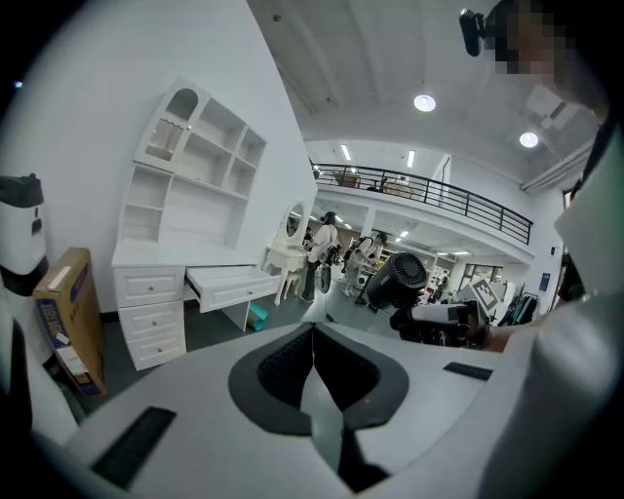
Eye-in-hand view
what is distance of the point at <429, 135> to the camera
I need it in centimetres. 315.4
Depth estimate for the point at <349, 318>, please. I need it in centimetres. 224.7
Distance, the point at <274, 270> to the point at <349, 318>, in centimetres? 143.9
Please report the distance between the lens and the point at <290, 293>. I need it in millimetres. 2450
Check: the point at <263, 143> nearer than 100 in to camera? yes
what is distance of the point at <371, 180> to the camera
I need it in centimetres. 434.4
